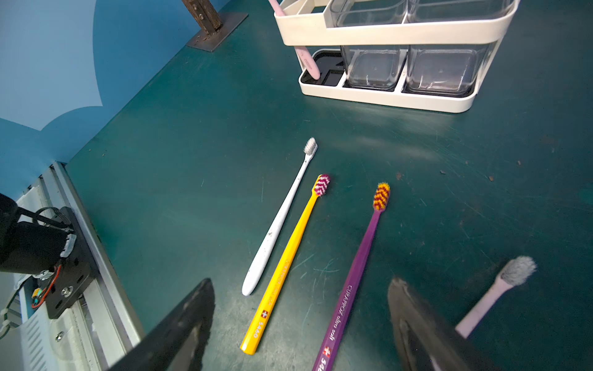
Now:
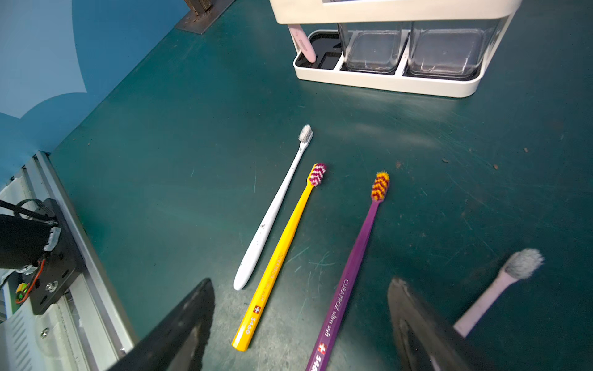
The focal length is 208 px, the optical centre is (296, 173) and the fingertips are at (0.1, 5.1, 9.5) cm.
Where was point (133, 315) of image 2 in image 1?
[145, 321]
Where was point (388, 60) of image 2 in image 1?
[388, 77]
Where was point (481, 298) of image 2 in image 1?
[479, 304]
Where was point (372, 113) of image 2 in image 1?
[374, 127]
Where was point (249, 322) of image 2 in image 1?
[257, 326]
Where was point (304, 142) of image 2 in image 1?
[309, 154]
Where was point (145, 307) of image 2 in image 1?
[155, 312]
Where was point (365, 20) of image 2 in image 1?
[366, 43]
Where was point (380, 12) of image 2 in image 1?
[380, 36]
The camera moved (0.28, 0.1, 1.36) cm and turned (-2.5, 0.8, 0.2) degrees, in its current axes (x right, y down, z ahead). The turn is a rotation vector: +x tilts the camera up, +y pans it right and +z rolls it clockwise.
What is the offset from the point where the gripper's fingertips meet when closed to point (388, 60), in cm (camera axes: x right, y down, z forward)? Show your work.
In image 1: (388, 77)
Lens distortion: small
Without the rotation = (388, 77) rotated by (2.5, -0.8, -0.2) degrees = (386, 66)
Disparity in y = 66 - 60 = 6 px, too small to triangulate
Estimated depth ~ 24.9 cm
Right of the camera ~ 11.0 cm
Down from the camera ~ -12.6 cm
From the fingertips = (right, down, depth) - fingertips = (11.0, -12.6, 24.9) - (0.1, 5.1, 9.5) = (10.9, -17.7, 15.4) cm
Is that point where the fingertips would close? no
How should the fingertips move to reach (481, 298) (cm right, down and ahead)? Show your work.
In image 1: (479, 304)
Lens distortion: small
Without the rotation = (479, 304) rotated by (2.5, -0.8, -0.2) degrees = (470, 290)
Disparity in x = 470 - 481 = -11 px
Pixels from centre = 470 - 296 = 174 px
Depth = (focal length * move right - pixels from centre * move ahead) / disparity = (208 * 0.28 - 174 * 1.36) / (-11) = (58.24 - 236.64) / (-11) = -178.4 / (-11) = 16.2 cm
Right of the camera ~ 14.4 cm
Down from the camera ~ 9.1 cm
From the fingertips = (right, down, depth) - fingertips = (14.4, 9.1, 16.2) - (0.1, 5.1, 9.5) = (14.3, 4.0, 6.7) cm
Is that point where the fingertips would close? no
